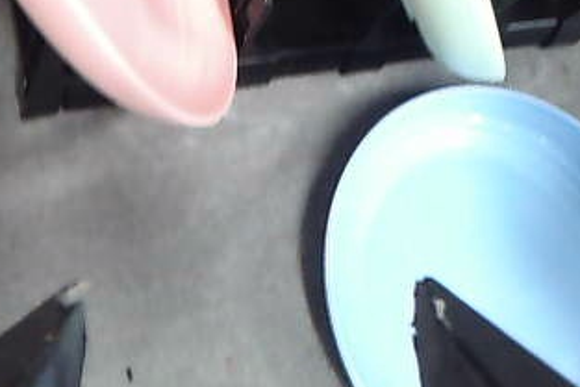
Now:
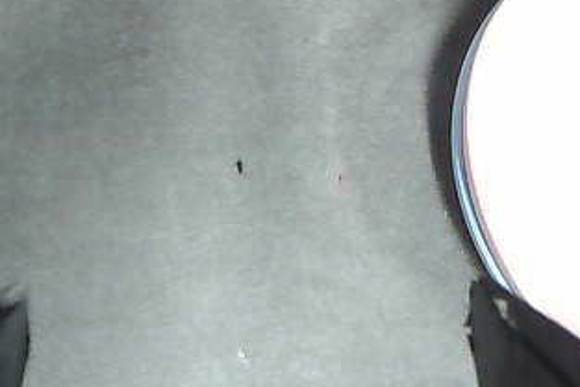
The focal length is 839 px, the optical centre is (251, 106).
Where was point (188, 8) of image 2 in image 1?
[55, 220]
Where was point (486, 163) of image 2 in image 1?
[362, 314]
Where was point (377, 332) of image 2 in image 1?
out of view
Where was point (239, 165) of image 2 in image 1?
[129, 373]
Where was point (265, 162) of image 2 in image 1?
[154, 363]
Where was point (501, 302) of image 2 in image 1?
on the gripper
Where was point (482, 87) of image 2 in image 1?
[348, 242]
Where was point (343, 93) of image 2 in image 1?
[220, 274]
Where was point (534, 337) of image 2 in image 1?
on the gripper
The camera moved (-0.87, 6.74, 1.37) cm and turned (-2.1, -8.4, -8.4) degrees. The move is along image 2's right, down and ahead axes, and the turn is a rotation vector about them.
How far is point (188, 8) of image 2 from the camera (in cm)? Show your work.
Same point in image 1: (55, 220)
Lens distortion: small
With the camera's turn undone = (55, 220) rotated by (2.1, 8.4, 8.4) degrees = (170, 166)
Parallax in y = 166 - 8 = 158 px
Pixels from centre = 166 - 106 = 60 px
Depth = (focal length * move down - pixels from centre * move ahead) / parallax = (839 * 6.74 - 60 * 1.37) / 158 = (5654.86 - 82.2) / 158 = 5572.66 / 158 = 35.3 cm
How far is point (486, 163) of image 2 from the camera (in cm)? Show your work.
Same point in image 1: (362, 314)
Lens distortion: small
With the camera's turn undone = (362, 314) rotated by (2.1, 8.4, 8.4) degrees = (458, 310)
Parallax in y = 310 - 163 = 147 px
Pixels from centre = 310 - 106 = 204 px
Depth = (focal length * move down - pixels from centre * move ahead) / parallax = (839 * 6.74 - 204 * 1.37) / 147 = (5654.86 - 279.48) / 147 = 5375.38 / 147 = 36.6 cm
